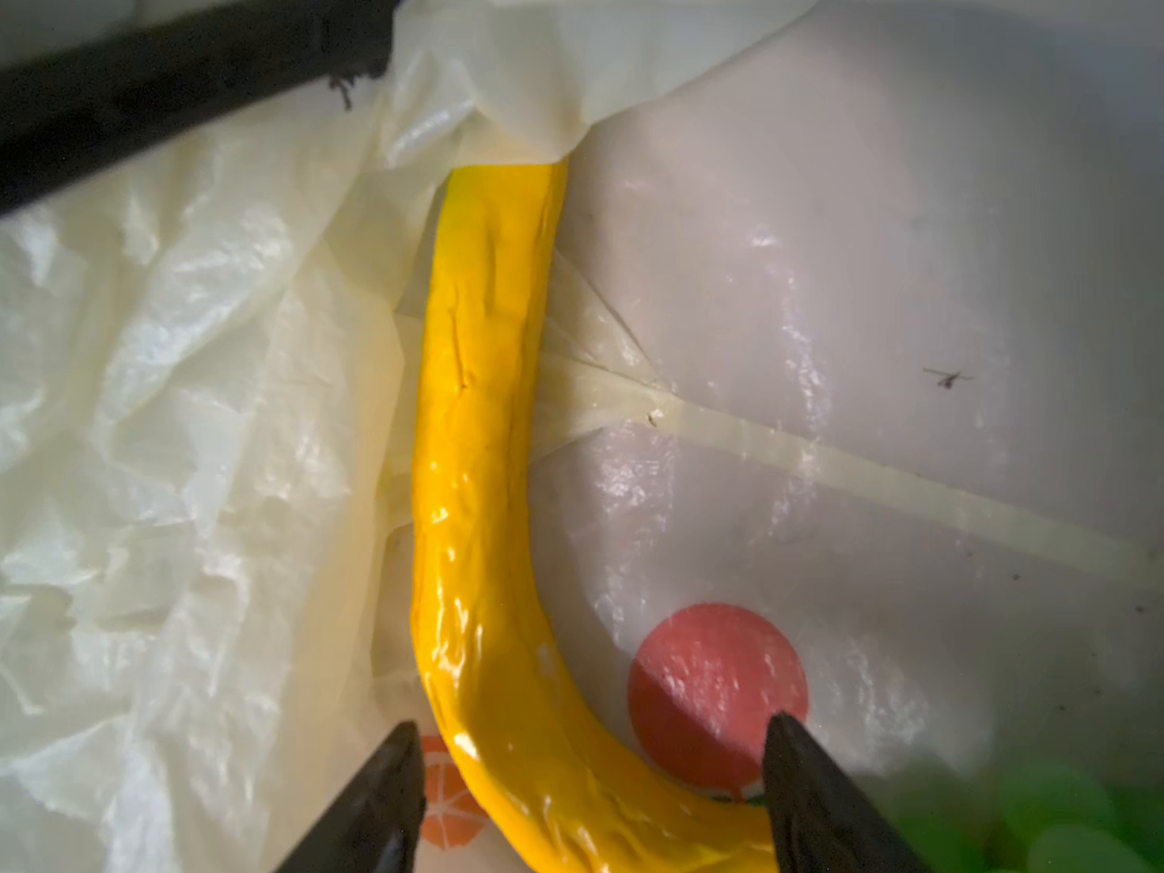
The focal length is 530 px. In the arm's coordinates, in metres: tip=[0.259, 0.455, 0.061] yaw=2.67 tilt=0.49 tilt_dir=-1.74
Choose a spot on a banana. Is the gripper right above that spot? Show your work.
Banana: at (603, 826)
Spot straight below the gripper: (608, 649)
Offset right in the image: about 0.001 m
Offset up in the image: about -0.026 m
Image right, in the arm's axes = (cos(yaw), sin(yaw)) = (cos(2.67), sin(2.67)) = (-0.891, 0.454)
Image up, in the arm's axes = (-sin(yaw), cos(yaw)) = (-0.454, -0.891)
Move = offset right * image right + offset up * image up = 0.001 * (-0.891, 0.454) + (-0.026) * (-0.454, -0.891) = (0.011, 0.024) m
Target = tip + move = (0.259, 0.455) + (0.011, 0.024) = (0.270, 0.479) m
Length of the move = sqrt(0.011^2 + 0.024^2) = 0.026 m
Lined up (within 0.02 m)? 0.026 >= 0.02, so no
